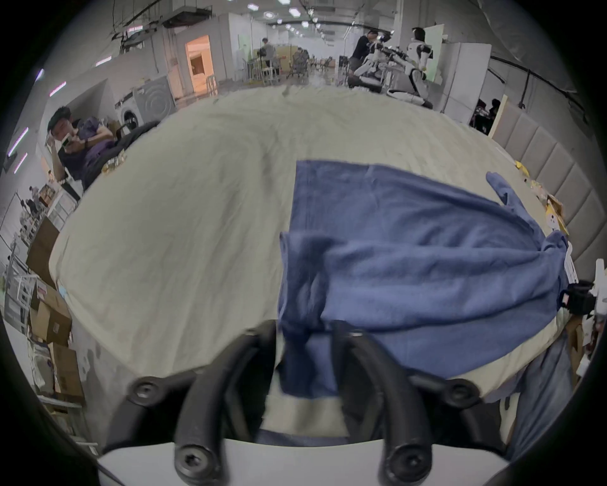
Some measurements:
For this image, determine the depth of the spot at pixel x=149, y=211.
8.1 in
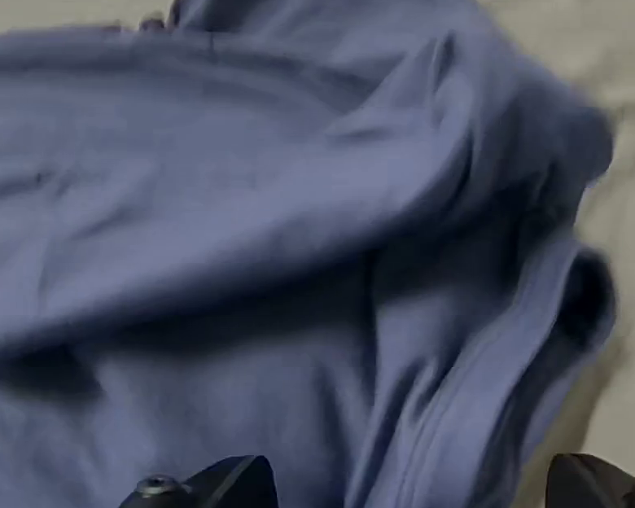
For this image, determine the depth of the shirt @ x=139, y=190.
9.6 in
